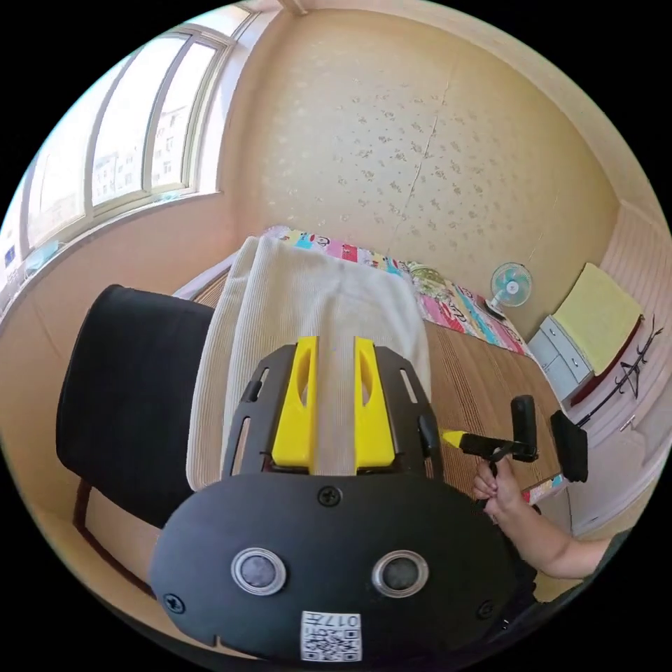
> Is the spot at pixel (x=392, y=212) located more distant from the camera compared to the spot at pixel (x=461, y=320)? (yes/no)
Yes
> Estimate the camera's range to the spot at pixel (x=371, y=222). Answer in a sentence.
In this image, the depth of the spot at pixel (x=371, y=222) is roughly 4.8ft.
> What's the z-distance of the spot at pixel (x=262, y=220) from the camera? Answer in a sentence.
The distance from the camera to the spot at pixel (x=262, y=220) is 5.0ft.
> Who's closer to the camera, the spot at pixel (x=379, y=258) or the spot at pixel (x=374, y=433)? Answer in a sentence.
In this photo, of the spot at pixel (x=379, y=258) and the spot at pixel (x=374, y=433), the one closer to the camera is the spot at pixel (x=374, y=433).
> is the camera less than 2.3ft away from the spot at pixel (x=231, y=195)
(yes/no)
No
